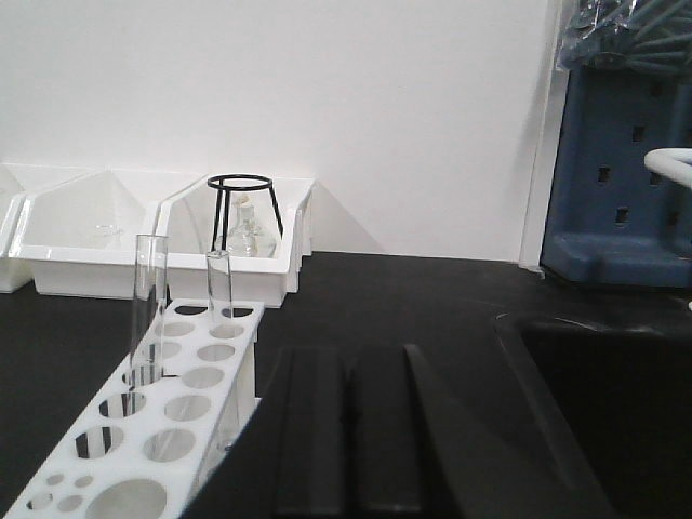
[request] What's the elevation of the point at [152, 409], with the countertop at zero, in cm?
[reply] 9.8 cm
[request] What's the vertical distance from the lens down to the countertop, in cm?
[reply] 27.3 cm
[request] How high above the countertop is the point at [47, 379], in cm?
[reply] 0.0 cm
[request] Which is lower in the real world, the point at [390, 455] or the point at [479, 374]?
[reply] The point at [479, 374]
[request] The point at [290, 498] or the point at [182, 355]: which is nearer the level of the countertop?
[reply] The point at [182, 355]
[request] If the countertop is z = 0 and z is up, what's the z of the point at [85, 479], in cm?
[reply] 9.7 cm
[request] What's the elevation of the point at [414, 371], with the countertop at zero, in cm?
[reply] 21.8 cm
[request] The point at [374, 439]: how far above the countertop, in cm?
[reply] 21.8 cm
